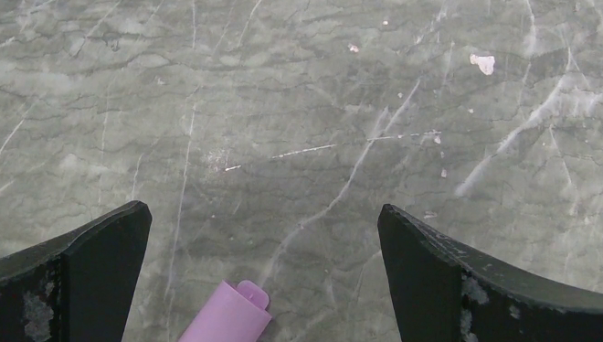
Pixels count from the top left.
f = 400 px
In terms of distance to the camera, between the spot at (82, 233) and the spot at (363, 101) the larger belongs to the spot at (363, 101).
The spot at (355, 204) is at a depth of 7 inches.
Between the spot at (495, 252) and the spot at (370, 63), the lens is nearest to the spot at (495, 252).
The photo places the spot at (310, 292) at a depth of 6 inches.
